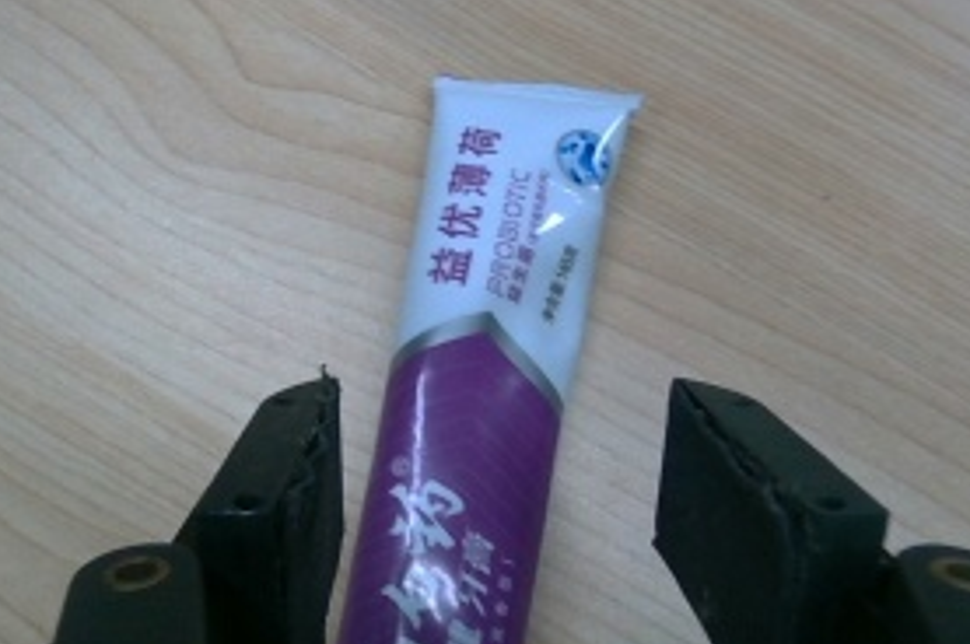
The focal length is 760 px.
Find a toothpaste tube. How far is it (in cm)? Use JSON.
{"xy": [527, 138], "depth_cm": 16.0}
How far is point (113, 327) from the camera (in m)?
0.165
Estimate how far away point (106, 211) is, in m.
0.172
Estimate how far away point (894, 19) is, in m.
0.185
